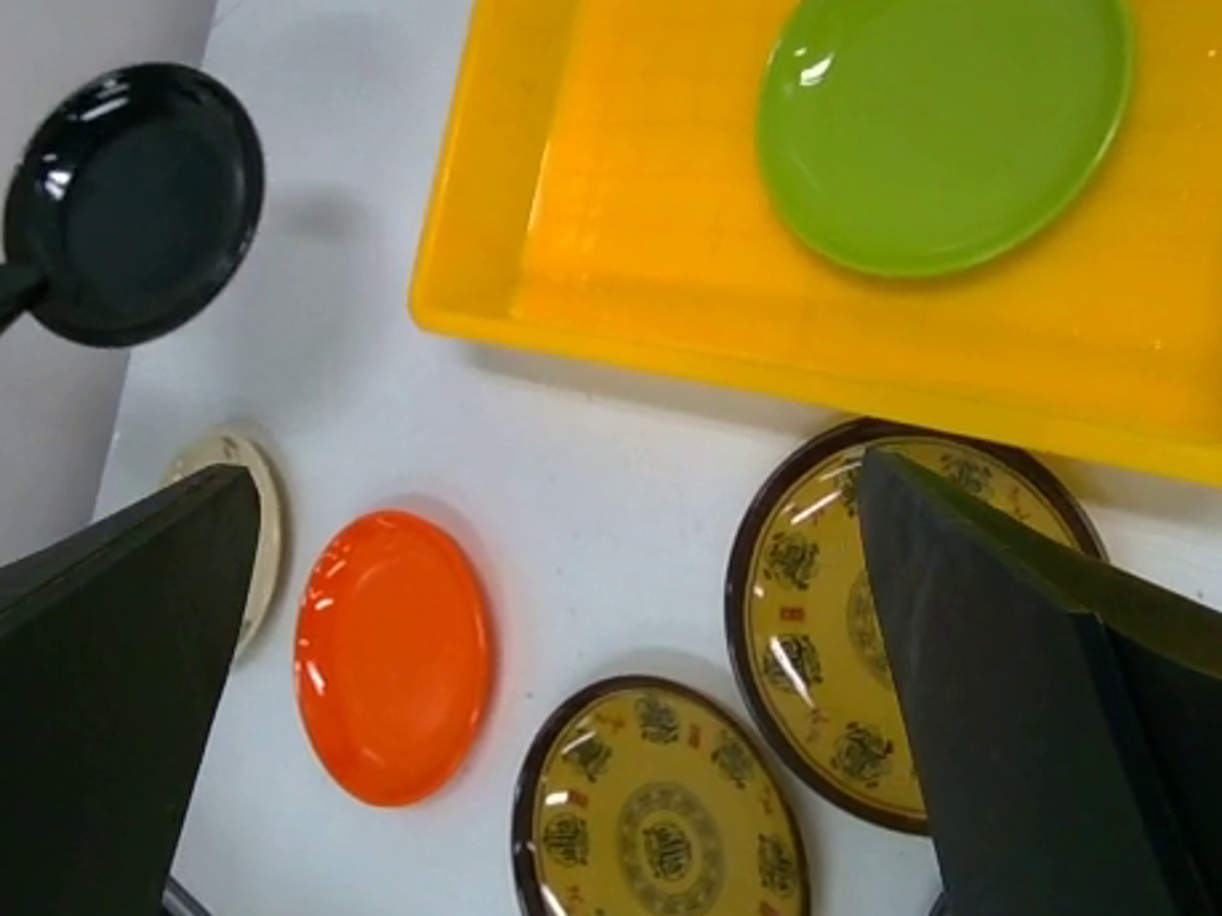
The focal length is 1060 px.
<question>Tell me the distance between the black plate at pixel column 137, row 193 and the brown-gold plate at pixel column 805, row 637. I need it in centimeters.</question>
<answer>about 38.8cm</answer>
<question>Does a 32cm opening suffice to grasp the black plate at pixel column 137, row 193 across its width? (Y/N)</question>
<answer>Y</answer>
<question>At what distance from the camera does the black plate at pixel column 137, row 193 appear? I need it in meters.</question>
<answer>about 0.533m</answer>
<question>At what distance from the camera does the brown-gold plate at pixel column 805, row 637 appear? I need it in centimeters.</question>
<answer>about 41.9cm</answer>
